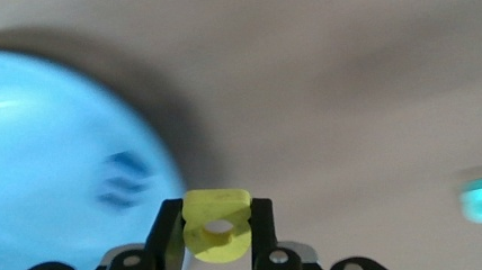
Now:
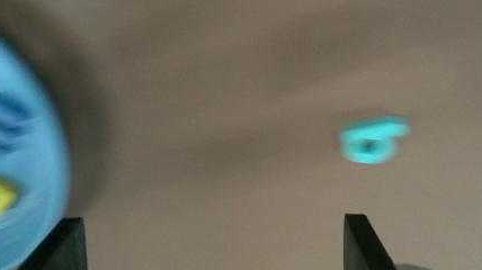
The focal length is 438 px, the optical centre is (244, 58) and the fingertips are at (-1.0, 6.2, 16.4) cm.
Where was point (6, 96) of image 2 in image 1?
[128, 156]
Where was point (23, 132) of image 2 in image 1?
[144, 188]
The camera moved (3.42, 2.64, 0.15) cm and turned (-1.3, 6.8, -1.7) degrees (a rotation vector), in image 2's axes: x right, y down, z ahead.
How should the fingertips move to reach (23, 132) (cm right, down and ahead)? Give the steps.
Same point in image 1: (144, 188)
Lens distortion: small
With the camera's turn undone = (144, 188) rotated by (1.3, -6.8, 1.7) degrees = (85, 178)
Shift in x = 85 − 23 = 62 px
Pixels from centre = 85 − 244 = -159 px
Depth = (focal length × move right − pixels from centre × move ahead) ÷ shift = (438 × 3.42 − (-159) × 0.15) ÷ 62 = (1497.96 − (-23.85)) ÷ 62 = 1521.81 ÷ 62 = 24.5 cm
Right of the camera = (x − centre x) × depth ÷ focal length = (23 − 244) × 24.5 ÷ 438 = -12.4 cm
Down from the camera = (y − centre y) × depth ÷ focal length = (132 − 58) × 24.5 ÷ 438 = 4.1 cm
From the fingertips = (right, down, depth) − fingertips = (-12.4, 4.1, 24.5) − (-1.0, 6.2, 16.4) = (-11.4, -2.1, 8.1) cm
Between the fingers? no
